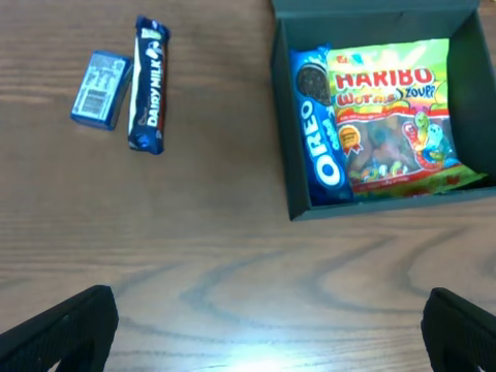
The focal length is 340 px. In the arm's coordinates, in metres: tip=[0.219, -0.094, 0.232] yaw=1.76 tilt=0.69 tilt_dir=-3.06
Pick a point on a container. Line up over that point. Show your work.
Container: at (489, 103)
Spot straight below the gripper: (243, 276)
Error right in the picture ≈ 0.229 m
Error up in the picture ≈ 0.162 m
Picture right, in the arm's axes = (cos(yaw), sin(yaw)) = (cos(1.76), sin(1.76)) = (-0.188, 0.982)
Picture up, in the arm's axes = (-sin(yaw), cos(yaw)) = (-0.982, -0.188)
Move = error right * picture right + error up * picture up = 0.229 * (-0.188, 0.982) + 0.162 * (-0.982, -0.188) = (-0.202, 0.194) m
Goal = tip + move = (0.219, -0.094) + (-0.202, 0.194) = (0.017, 0.100) m
Length of the move = sqrt((-0.202)^2 + 0.194^2) = 0.280 m
Lined up already (within 0.02 m)? 0.280 >= 0.02, so no
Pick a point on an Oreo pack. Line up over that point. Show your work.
Oreo pack: at (318, 134)
Spot straight below the gripper: (243, 276)
Error right in the picture ≈ 0.067 m
Error up in the picture ≈ 0.133 m
Picture right, in the arm's axes = (cos(yaw), sin(yaw)) = (cos(1.76), sin(1.76)) = (-0.188, 0.982)
Picture up, in the arm's axes = (-sin(yaw), cos(yaw)) = (-0.982, -0.188)
Move = error right * picture right + error up * picture up = 0.067 * (-0.188, 0.982) + 0.133 * (-0.982, -0.188) = (-0.143, 0.041) m
Goal = tip + move = (0.219, -0.094) + (-0.143, 0.041) = (0.076, -0.053) m
Length of the move = sqrt((-0.143)^2 + 0.041^2) = 0.149 m
Lined up already (within 0.02 m)? 0.149 >= 0.02, so no
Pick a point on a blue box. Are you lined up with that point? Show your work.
Blue box: at (102, 90)
Spot straight below the gripper: (243, 276)
Error right in the picture ≈ -0.147 m
Error up in the picture ≈ 0.181 m
Picture right, in the arm's axes = (cos(yaw), sin(yaw)) = (cos(1.76), sin(1.76)) = (-0.188, 0.982)
Picture up, in the arm's axes = (-sin(yaw), cos(yaw)) = (-0.982, -0.188)
Move = error right * picture right + error up * picture up = -0.147 * (-0.188, 0.982) + 0.181 * (-0.982, -0.188) = (-0.150, -0.178) m
Goal = tip + move = (0.219, -0.094) + (-0.150, -0.178) = (0.069, -0.272) m
Length of the move = sqrt((-0.150)^2 + (-0.178)^2) = 0.233 m
Lined up (within 0.02 m)? 0.233 >= 0.02, so no
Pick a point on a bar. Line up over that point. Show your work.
Bar: at (149, 88)
Spot straight below the gripper: (243, 276)
Error right in the picture ≈ -0.100 m
Error up in the picture ≈ 0.184 m
Picture right, in the arm's axes = (cos(yaw), sin(yaw)) = (cos(1.76), sin(1.76)) = (-0.188, 0.982)
Picture up, in the arm's axes = (-sin(yaw), cos(yaw)) = (-0.982, -0.188)
Move = error right * picture right + error up * picture up = -0.100 * (-0.188, 0.982) + 0.184 * (-0.982, -0.188) = (-0.162, -0.133) m
Goal = tip + move = (0.219, -0.094) + (-0.162, -0.133) = (0.057, -0.227) m
Length of the move = sqrt((-0.162)^2 + (-0.133)^2) = 0.210 m
Lined up already (within 0.02 m)? 0.210 >= 0.02, so no
